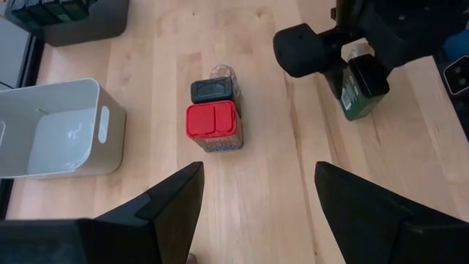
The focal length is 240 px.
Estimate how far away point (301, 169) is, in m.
0.344
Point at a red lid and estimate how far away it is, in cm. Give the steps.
Position in the image: (210, 116)
Opposite edges: (186, 122), (236, 117)
Apparent size = √((236 − 186)² + (122 − 117)²) = 50 px
Physical size ≈ 6.4 cm
Depth = focal length × physical size ÷ apparent size = 240 × 6.4 ÷ 50 = 30.7 cm
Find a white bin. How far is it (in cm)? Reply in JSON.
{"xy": [62, 118], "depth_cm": 43.2}
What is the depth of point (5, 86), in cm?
46.0
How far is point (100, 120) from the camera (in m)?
0.343
